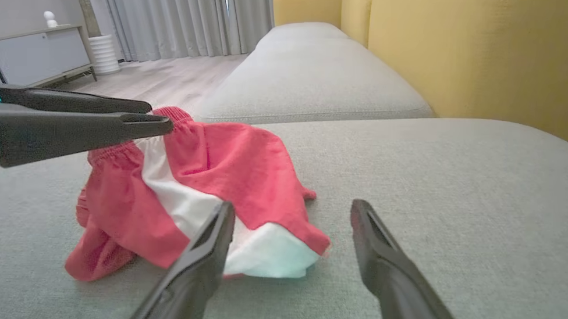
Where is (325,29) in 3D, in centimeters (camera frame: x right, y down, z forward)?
(26.2, -82.5, 190.5)

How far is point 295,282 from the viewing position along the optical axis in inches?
7.50

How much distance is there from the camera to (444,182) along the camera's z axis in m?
0.280

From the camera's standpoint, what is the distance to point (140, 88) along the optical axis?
7.918ft

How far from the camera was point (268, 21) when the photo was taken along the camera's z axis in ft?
11.382

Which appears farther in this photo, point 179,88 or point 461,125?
point 179,88

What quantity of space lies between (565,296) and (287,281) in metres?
0.183

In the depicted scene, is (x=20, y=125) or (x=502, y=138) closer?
(x=20, y=125)

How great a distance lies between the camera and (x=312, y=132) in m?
0.410

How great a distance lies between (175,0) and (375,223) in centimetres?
402.2

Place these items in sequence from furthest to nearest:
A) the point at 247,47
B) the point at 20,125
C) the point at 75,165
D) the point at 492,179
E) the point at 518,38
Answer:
1. the point at 247,47
2. the point at 518,38
3. the point at 75,165
4. the point at 492,179
5. the point at 20,125

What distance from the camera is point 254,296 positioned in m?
0.184

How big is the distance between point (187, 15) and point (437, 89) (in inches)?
139.19

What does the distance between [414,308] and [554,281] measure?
197 millimetres

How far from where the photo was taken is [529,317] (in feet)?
0.520

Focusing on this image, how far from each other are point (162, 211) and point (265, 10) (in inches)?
144.49

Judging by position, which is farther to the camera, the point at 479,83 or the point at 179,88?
the point at 179,88

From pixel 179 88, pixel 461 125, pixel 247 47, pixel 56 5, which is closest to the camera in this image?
pixel 461 125

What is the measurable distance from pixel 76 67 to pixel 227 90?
2.543 metres

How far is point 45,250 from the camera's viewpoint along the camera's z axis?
231 millimetres

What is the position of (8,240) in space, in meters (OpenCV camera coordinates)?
(-0.245, 0.072, 0.244)

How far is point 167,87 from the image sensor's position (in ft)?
7.827

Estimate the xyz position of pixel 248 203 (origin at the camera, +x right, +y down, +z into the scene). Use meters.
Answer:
(-0.026, 0.032, 0.207)
